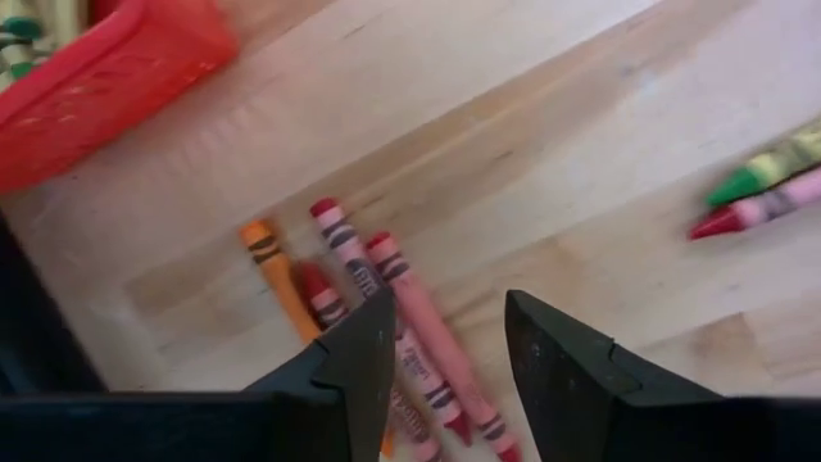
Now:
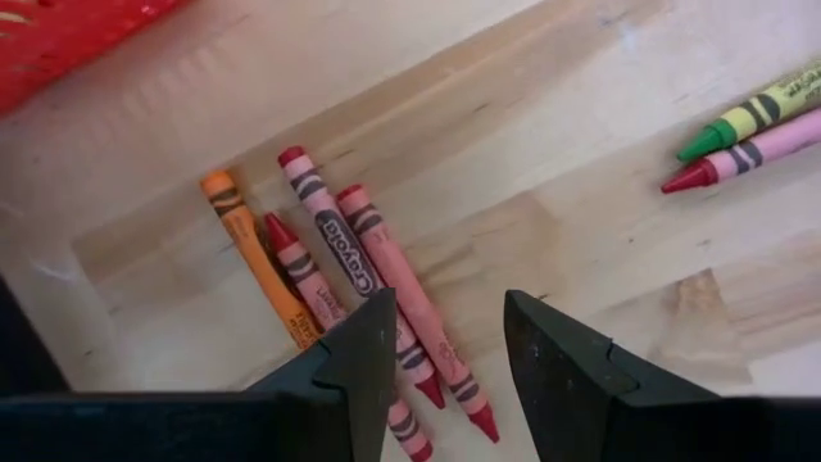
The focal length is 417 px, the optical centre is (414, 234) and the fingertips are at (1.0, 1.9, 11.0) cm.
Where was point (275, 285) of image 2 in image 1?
[308, 328]
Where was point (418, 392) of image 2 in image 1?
[447, 430]
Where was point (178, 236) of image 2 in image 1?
[220, 279]
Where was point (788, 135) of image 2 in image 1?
[818, 181]
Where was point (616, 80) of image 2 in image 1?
[640, 127]
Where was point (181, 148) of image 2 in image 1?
[222, 199]
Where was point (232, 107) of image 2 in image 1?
[268, 160]
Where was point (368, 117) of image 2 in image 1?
[396, 166]
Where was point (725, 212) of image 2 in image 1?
[753, 257]
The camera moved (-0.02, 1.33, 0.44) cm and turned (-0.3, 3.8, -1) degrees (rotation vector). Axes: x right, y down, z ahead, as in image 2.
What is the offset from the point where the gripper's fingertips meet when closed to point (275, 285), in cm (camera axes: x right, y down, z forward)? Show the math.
Same point in image 1: (308, 328)
Lens distortion: small
Corrected for the turn = (308, 328) rotated by (0.3, -3.8, 1) degrees = (277, 325)
Parallax in y = 325 - 285 = 40 px
Pixels from centre = 325 - 234 = 91 px
Depth = (focal length × move down - pixels from centre × move ahead) / parallax = (417 × 1.33 - 91 × 0.44) / 40 = (554.61 - 40.04) / 40 = 514.57 / 40 = 12.9 cm
Right of the camera = (x - centre x) × depth / focal length = (275 - 414) × 12.9 / 417 = -4.3 cm
Down from the camera = (y - centre y) × depth / focal length = (285 - 234) × 12.9 / 417 = 1.6 cm
From the fingertips = (right, down, depth) - fingertips = (-4.3, 1.6, 12.9) - (1.0, 1.9, 11.0) = (-5.3, -0.3, 1.9) cm
Is that point where the fingertips would close? no
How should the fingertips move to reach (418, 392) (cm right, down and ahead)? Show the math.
Same point in image 1: (447, 430)
Lens distortion: small
Corrected for the turn = (447, 430) rotated by (0.3, -3.8, 1) degrees = (416, 427)
Parallax in y = 427 - 392 = 35 px
Pixels from centre = 427 - 234 = 193 px
Depth = (focal length × move down - pixels from centre × move ahead) / parallax = (417 × 1.33 - 193 × 0.44) / 35 = (554.61 - 84.92) / 35 = 469.69 / 35 = 13.4 cm
Right of the camera = (x - centre x) × depth / focal length = (418 - 414) × 13.4 / 417 = 0.1 cm
Down from the camera = (y - centre y) × depth / focal length = (392 - 234) × 13.4 / 417 = 5.1 cm
From the fingertips = (right, down, depth) - fingertips = (0.1, 5.1, 13.4) - (1.0, 1.9, 11.0) = (-0.9, 3.2, 2.4) cm
Is that point where the fingertips would close? no
